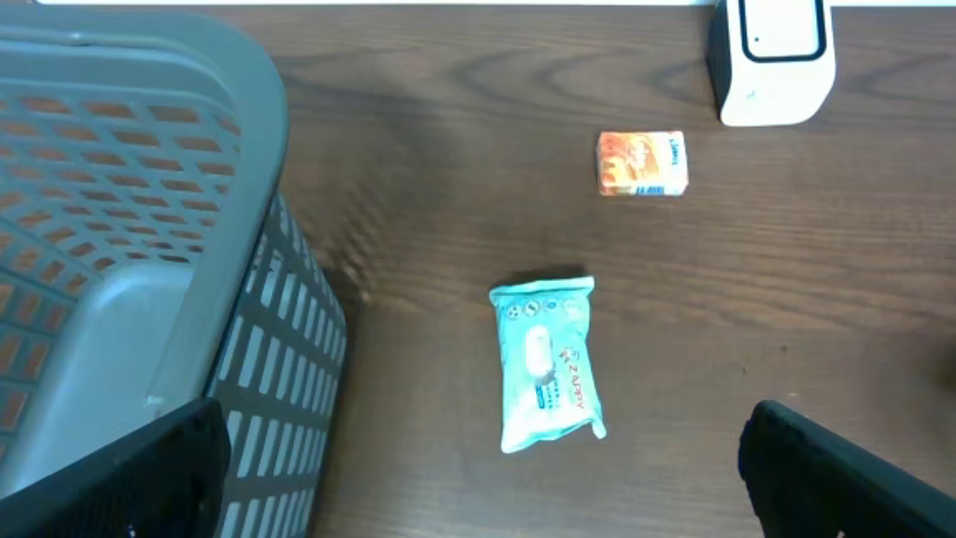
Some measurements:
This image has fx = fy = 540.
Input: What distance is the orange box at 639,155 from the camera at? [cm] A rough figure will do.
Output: roughly 48 cm
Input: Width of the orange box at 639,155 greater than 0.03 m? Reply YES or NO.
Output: YES
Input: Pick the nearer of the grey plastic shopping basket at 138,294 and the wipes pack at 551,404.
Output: the wipes pack
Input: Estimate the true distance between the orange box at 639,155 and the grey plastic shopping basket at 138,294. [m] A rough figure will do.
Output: roughly 0.45 m
